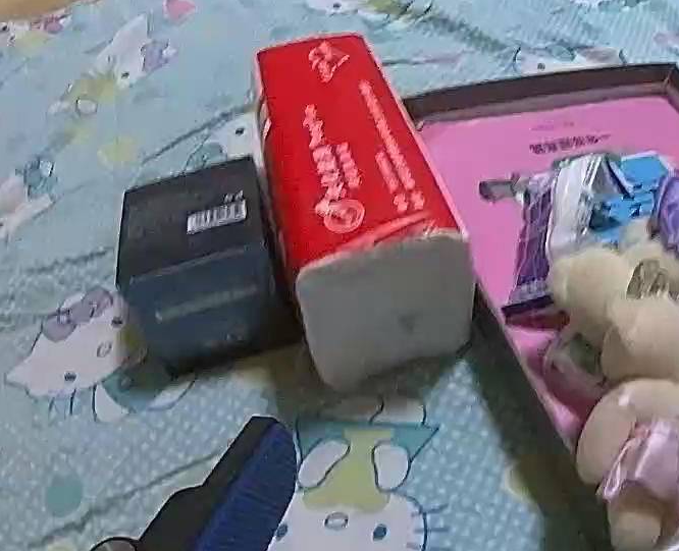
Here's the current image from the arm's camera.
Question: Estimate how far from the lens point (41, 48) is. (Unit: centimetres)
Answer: 52.7 centimetres

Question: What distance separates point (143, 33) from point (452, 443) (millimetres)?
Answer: 441 millimetres

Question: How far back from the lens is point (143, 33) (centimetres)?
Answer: 51.7 centimetres

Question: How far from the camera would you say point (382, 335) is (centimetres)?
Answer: 28.3 centimetres

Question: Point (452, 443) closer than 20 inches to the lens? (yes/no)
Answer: yes

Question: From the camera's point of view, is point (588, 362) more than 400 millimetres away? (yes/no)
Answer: no

